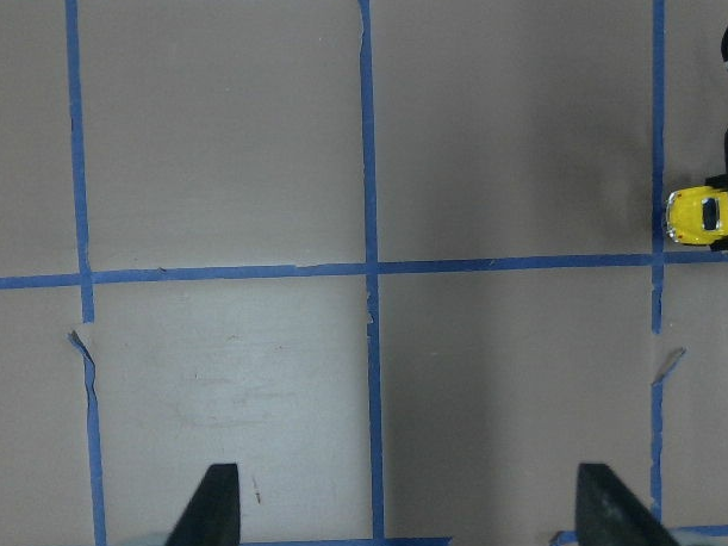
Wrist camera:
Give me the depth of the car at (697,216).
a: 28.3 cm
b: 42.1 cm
b: 42.1 cm

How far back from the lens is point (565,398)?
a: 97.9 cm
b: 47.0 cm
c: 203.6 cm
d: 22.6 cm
b: 47.0 cm

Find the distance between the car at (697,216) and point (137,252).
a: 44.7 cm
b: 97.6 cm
a: 44.7 cm

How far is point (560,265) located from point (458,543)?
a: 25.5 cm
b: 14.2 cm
a: 25.5 cm

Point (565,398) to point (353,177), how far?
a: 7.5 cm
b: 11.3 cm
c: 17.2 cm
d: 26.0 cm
d: 26.0 cm

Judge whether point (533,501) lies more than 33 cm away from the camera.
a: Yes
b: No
a: Yes

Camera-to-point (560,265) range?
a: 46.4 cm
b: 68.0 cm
a: 46.4 cm

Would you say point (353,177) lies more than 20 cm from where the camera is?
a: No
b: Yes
b: Yes

